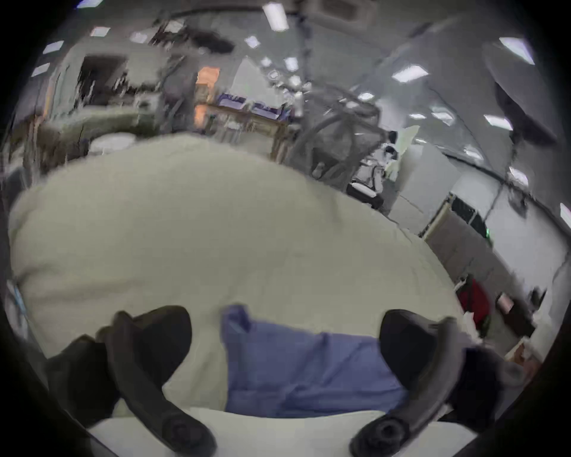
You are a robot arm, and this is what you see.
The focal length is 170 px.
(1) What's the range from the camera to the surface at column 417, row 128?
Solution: 2.392 m
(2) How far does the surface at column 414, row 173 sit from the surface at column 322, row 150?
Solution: 2.646 m
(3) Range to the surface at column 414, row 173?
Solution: 2.429 m
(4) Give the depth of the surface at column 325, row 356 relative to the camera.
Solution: 0.188 m
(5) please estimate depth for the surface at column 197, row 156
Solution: 0.618 m
